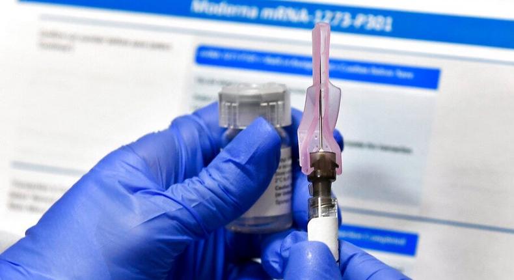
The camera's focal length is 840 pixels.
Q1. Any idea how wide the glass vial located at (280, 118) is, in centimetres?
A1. 2.0 centimetres

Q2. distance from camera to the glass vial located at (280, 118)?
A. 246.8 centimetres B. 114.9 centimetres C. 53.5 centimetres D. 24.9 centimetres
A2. D

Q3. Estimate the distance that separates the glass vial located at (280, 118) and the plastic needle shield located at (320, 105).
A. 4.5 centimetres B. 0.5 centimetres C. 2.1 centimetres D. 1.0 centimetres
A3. C

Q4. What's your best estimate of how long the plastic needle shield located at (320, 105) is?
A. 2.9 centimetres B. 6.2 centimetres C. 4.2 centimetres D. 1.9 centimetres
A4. C

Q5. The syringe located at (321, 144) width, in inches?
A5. 0.4 inches

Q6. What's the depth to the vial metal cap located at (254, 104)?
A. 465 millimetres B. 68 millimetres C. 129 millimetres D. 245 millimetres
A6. D

